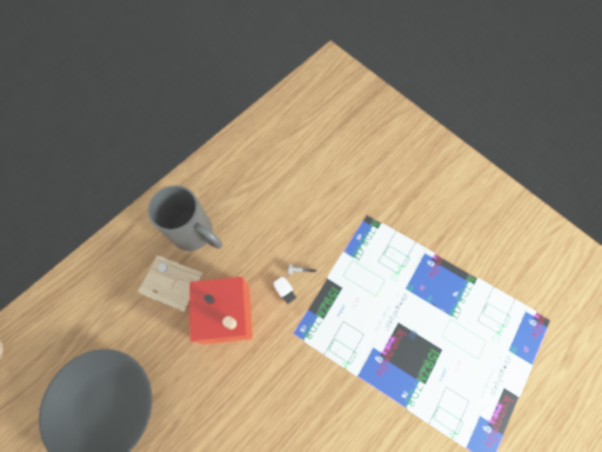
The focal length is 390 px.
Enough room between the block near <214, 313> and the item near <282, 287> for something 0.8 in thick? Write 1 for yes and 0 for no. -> 1
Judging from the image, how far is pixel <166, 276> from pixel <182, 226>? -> roughly 4.0 in
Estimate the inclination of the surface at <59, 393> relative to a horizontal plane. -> roughly 50°
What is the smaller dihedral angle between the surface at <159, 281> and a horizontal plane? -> roughly 0°
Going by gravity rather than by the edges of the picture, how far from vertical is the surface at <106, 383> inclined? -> roughly 90°
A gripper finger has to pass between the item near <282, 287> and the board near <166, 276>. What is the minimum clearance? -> roughly 4.0 in
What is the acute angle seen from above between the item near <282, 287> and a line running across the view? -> roughly 56°
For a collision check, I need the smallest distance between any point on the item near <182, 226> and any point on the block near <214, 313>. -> roughly 1.9 in
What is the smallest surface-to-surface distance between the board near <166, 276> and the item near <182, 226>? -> roughly 0.8 in
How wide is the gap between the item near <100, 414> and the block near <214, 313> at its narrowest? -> roughly 2.8 in
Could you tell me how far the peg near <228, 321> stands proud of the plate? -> roughly 0.9 in
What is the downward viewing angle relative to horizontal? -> roughly 71°
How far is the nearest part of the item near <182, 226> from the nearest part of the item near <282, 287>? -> roughly 3.5 in
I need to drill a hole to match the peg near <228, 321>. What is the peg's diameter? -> roughly 0.5 in
